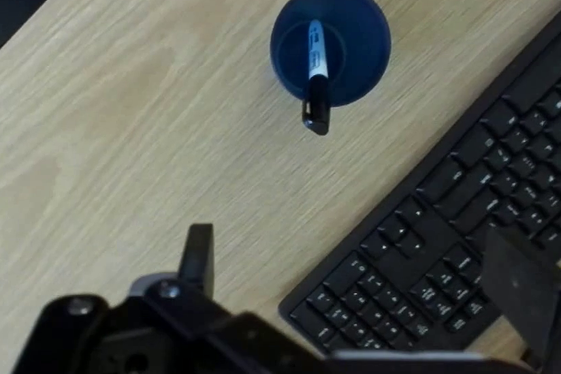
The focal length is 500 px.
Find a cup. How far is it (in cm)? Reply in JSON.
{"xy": [353, 48], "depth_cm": 31.1}
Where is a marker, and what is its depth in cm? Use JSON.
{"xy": [318, 73], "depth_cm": 30.4}
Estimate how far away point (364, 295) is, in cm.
41.4
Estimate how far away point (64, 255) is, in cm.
41.7
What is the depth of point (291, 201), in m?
0.419
